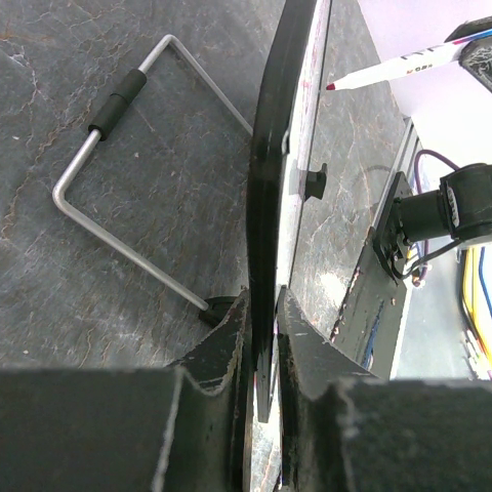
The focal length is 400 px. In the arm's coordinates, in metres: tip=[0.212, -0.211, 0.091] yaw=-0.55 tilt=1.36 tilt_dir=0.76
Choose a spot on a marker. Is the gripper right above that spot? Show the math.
Marker: pixel (440, 55)
Going straight down, the gripper lands at: (132, 326)
Error right in the picture ≈ 0.071 m
Error up in the picture ≈ 0.136 m
Picture right, in the arm's axes = (cos(yaw), sin(yaw)) = (cos(-0.55), sin(-0.55)) = (0.853, -0.523)
Picture up, in the arm's axes = (-sin(yaw), cos(yaw)) = (0.523, 0.853)
Move = error right × picture right + error up × picture up = 0.071 × (0.853, -0.523) + 0.136 × (0.523, 0.853) = (0.132, 0.079) m
New position = tip + move = (0.212, -0.211) + (0.132, 0.079) = (0.344, -0.132) m
Distance to move = √(0.132² + 0.079²) = 0.154 m
Lined up (within 0.02 m)? 0.154 ≥ 0.02, so no
